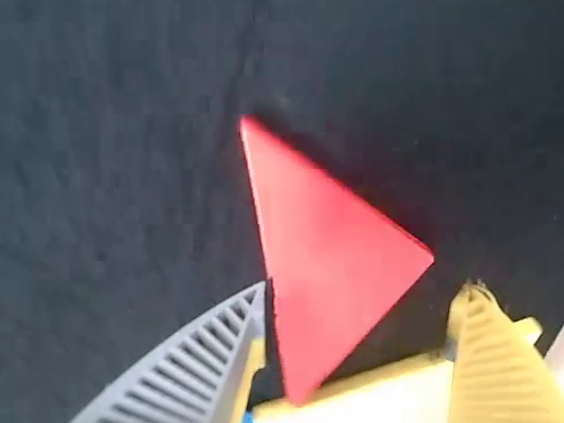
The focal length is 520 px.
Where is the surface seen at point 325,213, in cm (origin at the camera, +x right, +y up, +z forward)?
(1.1, 0.0, 13.5)

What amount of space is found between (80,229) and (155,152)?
0.031m

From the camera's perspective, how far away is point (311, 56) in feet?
0.416

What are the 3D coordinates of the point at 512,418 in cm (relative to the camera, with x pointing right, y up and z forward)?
(3.8, -3.4, 8.5)

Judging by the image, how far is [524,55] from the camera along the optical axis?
12.5 centimetres

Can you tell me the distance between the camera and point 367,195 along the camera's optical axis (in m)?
0.140

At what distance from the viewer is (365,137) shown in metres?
0.134

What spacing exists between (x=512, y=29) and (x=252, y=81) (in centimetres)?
6.3

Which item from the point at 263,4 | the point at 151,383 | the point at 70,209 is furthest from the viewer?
the point at 70,209

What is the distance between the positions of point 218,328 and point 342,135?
5.8 cm

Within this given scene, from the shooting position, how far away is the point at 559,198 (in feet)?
0.457

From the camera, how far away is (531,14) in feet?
0.400

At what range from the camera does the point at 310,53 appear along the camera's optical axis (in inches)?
4.99

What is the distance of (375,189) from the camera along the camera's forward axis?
0.139m

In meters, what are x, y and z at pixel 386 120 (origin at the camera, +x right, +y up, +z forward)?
(0.027, 0.023, 0.132)

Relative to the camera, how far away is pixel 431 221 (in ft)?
0.467

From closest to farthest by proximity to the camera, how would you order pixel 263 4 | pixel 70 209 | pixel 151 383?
pixel 151 383, pixel 263 4, pixel 70 209

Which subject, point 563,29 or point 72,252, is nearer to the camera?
point 563,29

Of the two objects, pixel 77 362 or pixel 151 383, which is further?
pixel 77 362

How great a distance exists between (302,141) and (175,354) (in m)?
0.062

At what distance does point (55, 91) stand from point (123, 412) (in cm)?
8.2

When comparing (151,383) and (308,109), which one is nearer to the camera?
(151,383)

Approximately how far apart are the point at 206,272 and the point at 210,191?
25 millimetres
